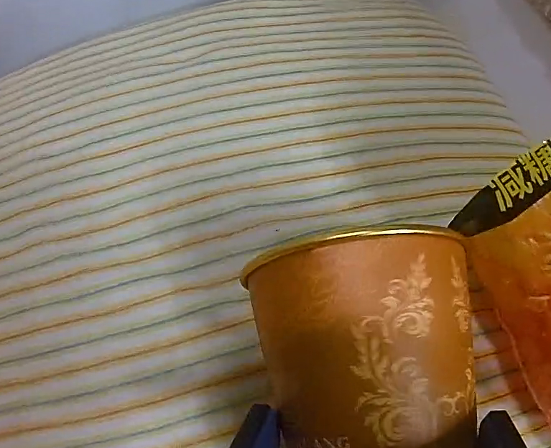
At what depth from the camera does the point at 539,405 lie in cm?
11.0

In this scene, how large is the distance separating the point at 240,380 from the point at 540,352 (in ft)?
0.295

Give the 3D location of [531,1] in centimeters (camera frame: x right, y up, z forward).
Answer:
(10.4, 10.4, 15.5)

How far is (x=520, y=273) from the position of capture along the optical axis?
107 mm

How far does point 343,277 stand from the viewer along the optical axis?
91mm

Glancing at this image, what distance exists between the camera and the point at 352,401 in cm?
8.8

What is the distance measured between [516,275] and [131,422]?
0.403ft

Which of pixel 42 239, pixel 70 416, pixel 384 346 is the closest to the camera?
pixel 384 346

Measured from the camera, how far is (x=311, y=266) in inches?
3.73

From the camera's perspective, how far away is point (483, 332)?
13.2cm

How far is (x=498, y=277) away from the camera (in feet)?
0.375

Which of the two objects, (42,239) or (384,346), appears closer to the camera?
(384,346)

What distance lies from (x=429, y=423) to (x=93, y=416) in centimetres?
10.1

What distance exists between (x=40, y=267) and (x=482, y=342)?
157 mm

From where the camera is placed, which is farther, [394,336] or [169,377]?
[169,377]

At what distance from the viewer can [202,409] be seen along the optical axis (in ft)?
0.410

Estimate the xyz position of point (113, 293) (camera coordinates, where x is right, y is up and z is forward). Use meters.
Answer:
(-0.055, -0.021, 0.141)

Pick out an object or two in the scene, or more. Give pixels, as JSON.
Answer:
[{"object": "striped cushion", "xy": [48, 267]}]
